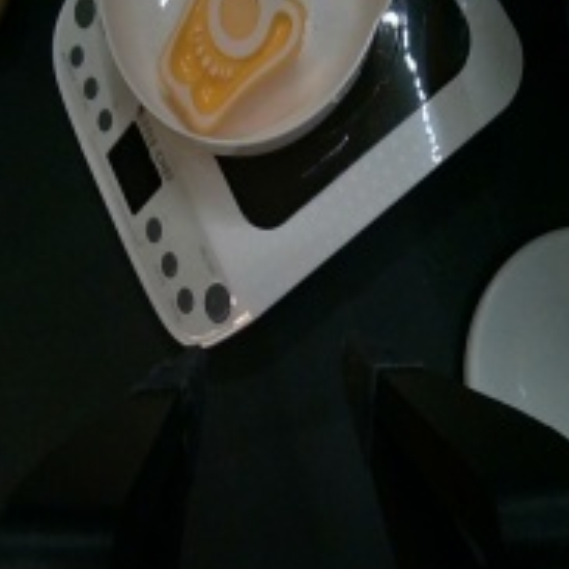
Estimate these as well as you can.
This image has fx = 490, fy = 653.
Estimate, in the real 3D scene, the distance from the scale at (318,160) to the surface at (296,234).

2.7 centimetres.

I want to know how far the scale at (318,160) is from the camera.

21.8 centimetres.

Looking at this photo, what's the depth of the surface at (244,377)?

24.7 centimetres.

